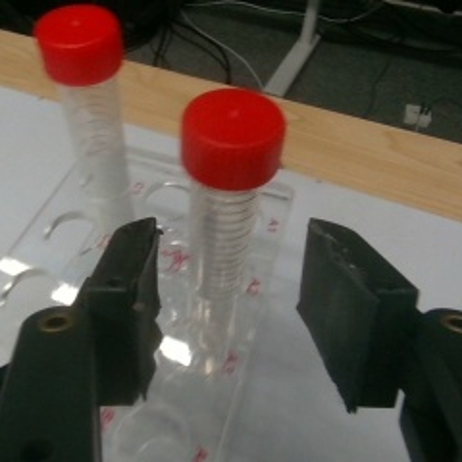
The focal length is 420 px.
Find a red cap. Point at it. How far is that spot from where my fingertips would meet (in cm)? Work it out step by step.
Where the fingertips would meet: pixel (222, 254), depth ~ 11.2 cm
Red cap: pixel (77, 33), depth ~ 10.0 cm
Forward = object depth - fingertip depth = 10.0 - 11.2 = -1.2 cm
Right of the fingertips ~ -3.6 cm
Down from the fingertips ~ -5.4 cm
Total distance = sqrt(forward**2 + right**2 + down**2) = sqrt((-1.2)**2 + (-3.6)**2 + (-5.4)**2) = 6.6 cm
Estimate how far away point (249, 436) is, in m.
0.162
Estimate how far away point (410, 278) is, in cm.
20.6
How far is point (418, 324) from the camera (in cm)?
6.9
